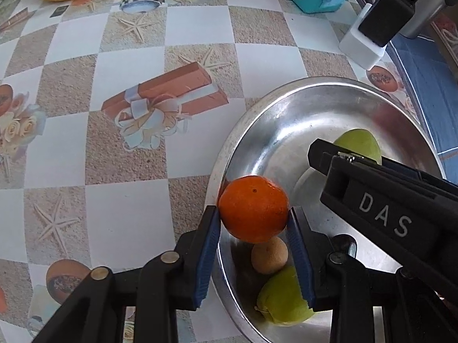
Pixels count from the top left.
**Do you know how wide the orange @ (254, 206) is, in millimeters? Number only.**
34

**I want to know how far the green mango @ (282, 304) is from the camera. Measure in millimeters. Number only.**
116

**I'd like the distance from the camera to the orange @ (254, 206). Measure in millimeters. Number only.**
107

